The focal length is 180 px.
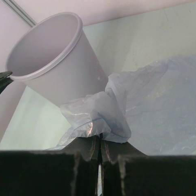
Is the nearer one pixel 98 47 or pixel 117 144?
pixel 117 144

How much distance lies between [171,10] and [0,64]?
817mm

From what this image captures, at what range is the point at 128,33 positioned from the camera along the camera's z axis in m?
0.727

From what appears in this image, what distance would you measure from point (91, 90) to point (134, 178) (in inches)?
19.42

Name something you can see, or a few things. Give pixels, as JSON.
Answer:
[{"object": "bin", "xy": [50, 61]}]

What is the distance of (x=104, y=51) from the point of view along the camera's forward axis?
29.67 inches

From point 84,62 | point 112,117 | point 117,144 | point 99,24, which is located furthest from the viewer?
point 99,24

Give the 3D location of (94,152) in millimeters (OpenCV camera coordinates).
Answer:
(-1, 23, 75)

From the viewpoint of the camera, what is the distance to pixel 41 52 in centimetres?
57.9

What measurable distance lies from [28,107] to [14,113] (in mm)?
103

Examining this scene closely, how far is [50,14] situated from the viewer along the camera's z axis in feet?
2.997

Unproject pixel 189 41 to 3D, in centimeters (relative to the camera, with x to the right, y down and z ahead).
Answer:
(30.0, -18.3, 56.4)

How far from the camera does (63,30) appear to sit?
54.9 cm

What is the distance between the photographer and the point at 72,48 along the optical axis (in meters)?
0.424

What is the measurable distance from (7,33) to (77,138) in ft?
3.253

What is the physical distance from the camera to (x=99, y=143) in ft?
0.287

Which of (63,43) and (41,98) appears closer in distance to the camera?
(63,43)

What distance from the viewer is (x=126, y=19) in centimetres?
77.5
